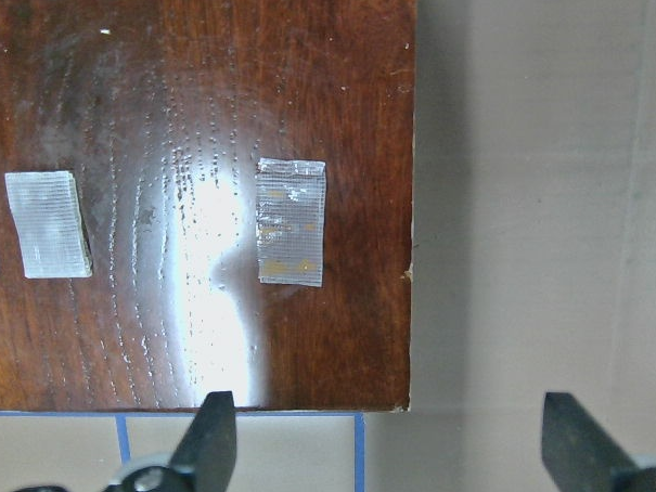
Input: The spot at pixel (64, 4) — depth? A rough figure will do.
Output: 22 cm or so.
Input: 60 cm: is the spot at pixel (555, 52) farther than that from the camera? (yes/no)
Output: No
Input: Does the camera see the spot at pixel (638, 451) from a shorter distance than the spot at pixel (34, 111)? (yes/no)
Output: No
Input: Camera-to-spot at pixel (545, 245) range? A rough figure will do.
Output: Its depth is about 42 cm.
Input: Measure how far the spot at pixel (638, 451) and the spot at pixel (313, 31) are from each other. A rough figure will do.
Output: Best guess: 49 cm.
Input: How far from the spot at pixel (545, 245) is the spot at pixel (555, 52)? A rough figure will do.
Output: About 15 cm.
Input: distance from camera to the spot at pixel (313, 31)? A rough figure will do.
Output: I'd estimate 21 cm.
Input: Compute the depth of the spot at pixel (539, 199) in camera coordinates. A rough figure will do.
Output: Estimated at 41 cm.
